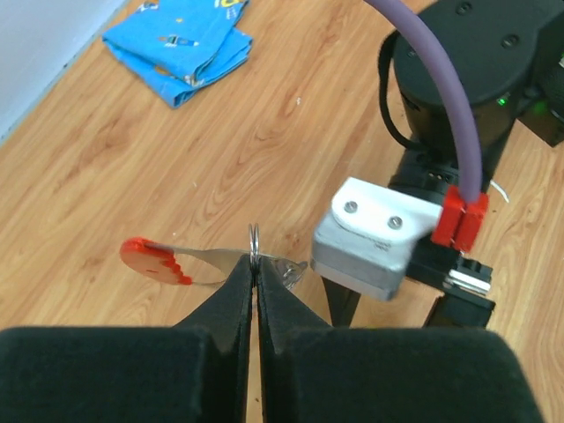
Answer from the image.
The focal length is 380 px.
<question>Please identify which of pixel 357,348 and pixel 382,245 is nearest the camera.
A: pixel 357,348
B: pixel 382,245</question>
<answer>A: pixel 357,348</answer>
<question>is the camera less than 100 cm away from pixel 131,225
A: No
B: Yes</question>
<answer>B: Yes</answer>
<question>Work out how far pixel 10,58 is from the camera's viewpoint.
A: 49.9 cm
B: 14.9 cm
C: 27.2 cm</question>
<answer>A: 49.9 cm</answer>
